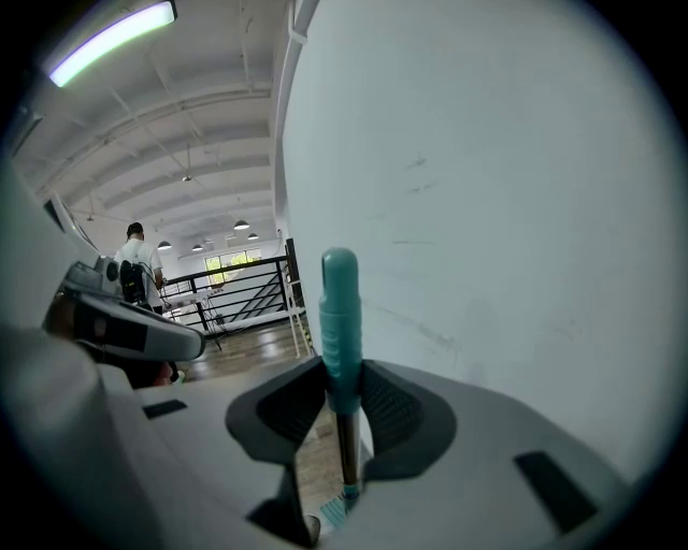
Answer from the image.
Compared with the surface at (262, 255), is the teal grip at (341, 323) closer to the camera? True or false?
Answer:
true
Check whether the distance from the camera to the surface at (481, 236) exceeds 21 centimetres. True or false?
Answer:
false
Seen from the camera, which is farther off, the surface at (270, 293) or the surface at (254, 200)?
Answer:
the surface at (254, 200)
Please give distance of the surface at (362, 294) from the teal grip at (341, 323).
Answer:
25.9 centimetres
